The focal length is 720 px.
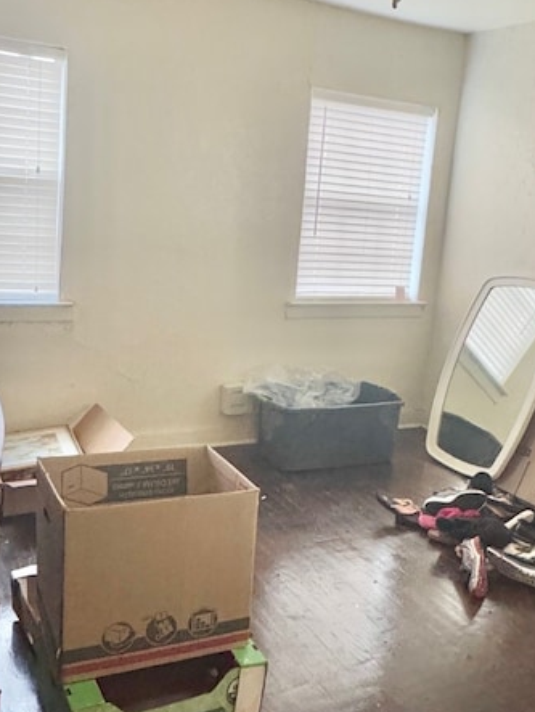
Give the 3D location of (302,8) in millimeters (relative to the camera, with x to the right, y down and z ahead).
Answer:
(192, -1889, 3824)

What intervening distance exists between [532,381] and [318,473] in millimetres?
1235

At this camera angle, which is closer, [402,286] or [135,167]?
[135,167]

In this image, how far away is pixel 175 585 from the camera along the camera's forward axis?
178 cm

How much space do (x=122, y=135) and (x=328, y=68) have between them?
1.27 meters

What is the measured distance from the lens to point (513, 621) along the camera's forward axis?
257cm

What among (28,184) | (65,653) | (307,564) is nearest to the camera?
(65,653)

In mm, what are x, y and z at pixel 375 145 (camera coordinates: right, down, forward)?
(653, -1279, 4290)

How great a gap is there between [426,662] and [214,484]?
0.91m

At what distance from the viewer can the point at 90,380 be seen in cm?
370

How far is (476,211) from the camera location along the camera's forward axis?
4362mm

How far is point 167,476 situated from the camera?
210 centimetres

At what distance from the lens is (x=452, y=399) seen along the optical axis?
13.9 ft

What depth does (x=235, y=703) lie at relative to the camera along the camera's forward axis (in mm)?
1824

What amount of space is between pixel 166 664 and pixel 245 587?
0.28m

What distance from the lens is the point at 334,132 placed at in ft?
13.6

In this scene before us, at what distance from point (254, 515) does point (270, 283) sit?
2419 millimetres

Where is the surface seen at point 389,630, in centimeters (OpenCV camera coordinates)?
(41, 92, 245)

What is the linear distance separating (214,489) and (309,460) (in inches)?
69.5

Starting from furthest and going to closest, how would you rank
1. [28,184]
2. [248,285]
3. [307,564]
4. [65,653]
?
[248,285] > [28,184] > [307,564] > [65,653]

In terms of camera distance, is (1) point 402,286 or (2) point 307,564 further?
(1) point 402,286

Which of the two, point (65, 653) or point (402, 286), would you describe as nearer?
point (65, 653)

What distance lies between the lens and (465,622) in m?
2.54
